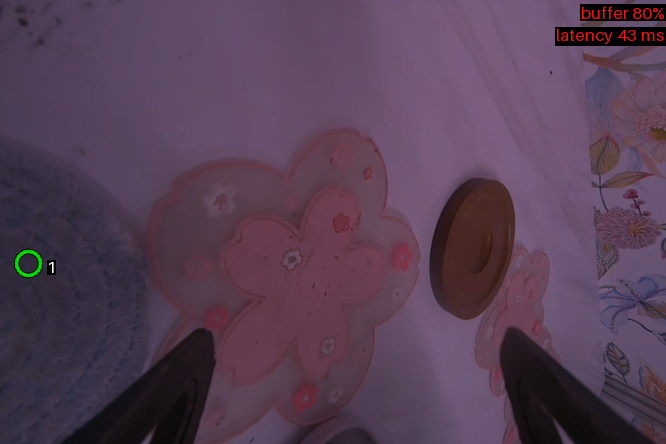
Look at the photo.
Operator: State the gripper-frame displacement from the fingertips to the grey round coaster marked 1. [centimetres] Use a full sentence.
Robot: Using the gripper's own axes, the move from the fingertips to the grey round coaster marked 1 is 9.9 centimetres to the left, 2.5 centimetres up and 1.0 centimetres forward.
